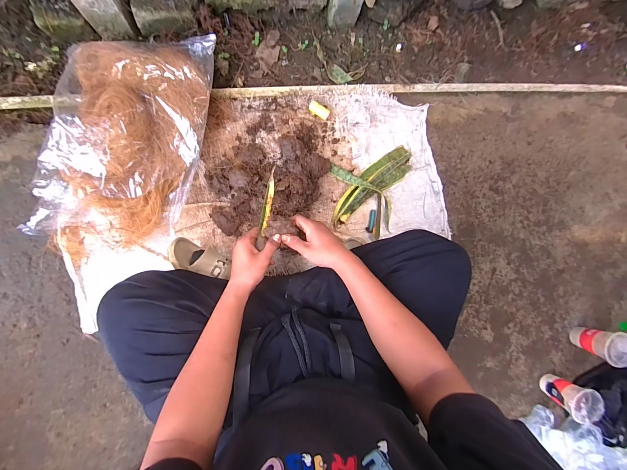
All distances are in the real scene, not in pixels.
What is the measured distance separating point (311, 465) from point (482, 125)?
2.988ft

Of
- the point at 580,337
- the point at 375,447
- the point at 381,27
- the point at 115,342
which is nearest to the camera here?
the point at 375,447

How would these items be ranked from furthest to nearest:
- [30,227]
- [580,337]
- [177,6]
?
1. [580,337]
2. [177,6]
3. [30,227]

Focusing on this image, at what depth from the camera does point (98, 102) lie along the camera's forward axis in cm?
53.4

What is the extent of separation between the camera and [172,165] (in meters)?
0.613

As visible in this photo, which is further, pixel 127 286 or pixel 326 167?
pixel 326 167

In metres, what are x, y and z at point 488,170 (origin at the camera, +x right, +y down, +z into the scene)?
(0.512, -0.188, 0.805)

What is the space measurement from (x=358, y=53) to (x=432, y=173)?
384mm

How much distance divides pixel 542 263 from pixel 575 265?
125 millimetres

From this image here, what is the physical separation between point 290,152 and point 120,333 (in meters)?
0.497

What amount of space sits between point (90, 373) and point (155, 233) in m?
0.364

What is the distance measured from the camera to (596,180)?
860mm

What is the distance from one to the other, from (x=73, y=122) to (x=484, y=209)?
989 mm

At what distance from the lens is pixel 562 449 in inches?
32.01

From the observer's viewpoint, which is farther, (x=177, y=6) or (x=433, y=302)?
(x=177, y=6)

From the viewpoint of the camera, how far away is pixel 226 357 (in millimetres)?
422

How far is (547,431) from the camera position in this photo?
2.722 ft

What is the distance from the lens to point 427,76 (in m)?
0.774

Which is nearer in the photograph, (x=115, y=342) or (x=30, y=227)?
(x=115, y=342)

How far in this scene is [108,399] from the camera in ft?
2.097

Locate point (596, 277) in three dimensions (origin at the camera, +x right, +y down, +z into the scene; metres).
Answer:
(0.916, 0.138, 0.891)

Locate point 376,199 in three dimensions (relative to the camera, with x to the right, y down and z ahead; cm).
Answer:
(17.0, -9.7, 74.4)

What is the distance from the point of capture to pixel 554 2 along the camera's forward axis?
787 mm
